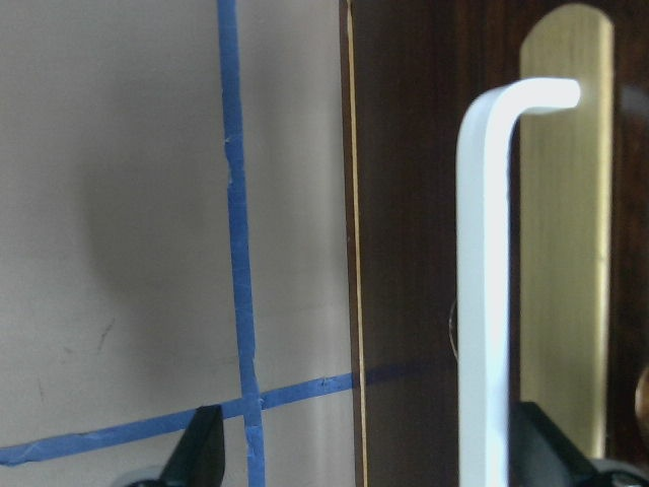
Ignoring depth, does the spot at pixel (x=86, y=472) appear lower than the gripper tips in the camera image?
yes
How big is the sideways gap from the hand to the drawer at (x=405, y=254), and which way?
2.4 cm to the right
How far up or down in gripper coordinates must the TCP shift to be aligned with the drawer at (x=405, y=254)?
4.6 cm up
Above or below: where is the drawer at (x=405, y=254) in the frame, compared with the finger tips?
above
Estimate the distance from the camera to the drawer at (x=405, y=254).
22.2 cm
